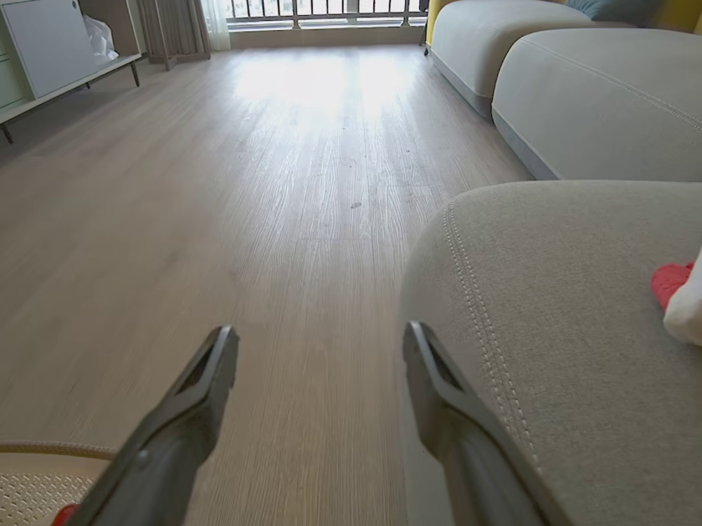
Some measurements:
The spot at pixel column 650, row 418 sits 21.0 centimeters from the camera.
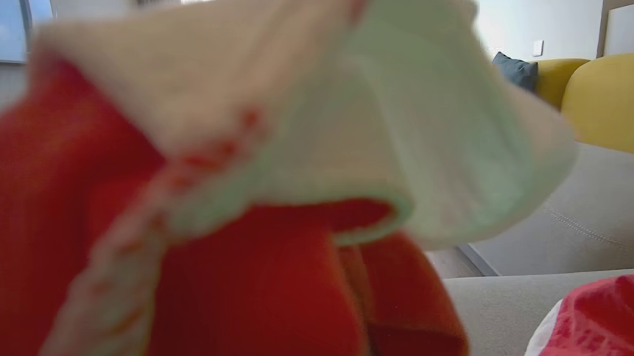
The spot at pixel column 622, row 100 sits 127.6 centimeters from the camera.
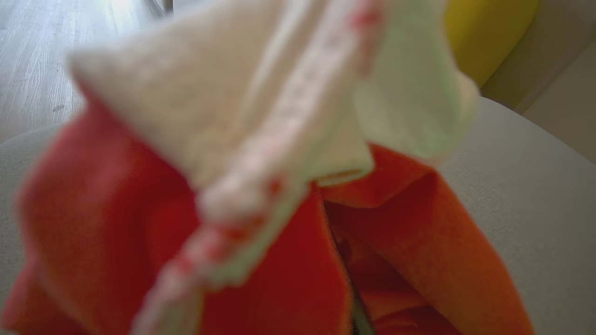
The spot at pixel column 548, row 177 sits 37.0 centimeters from the camera.
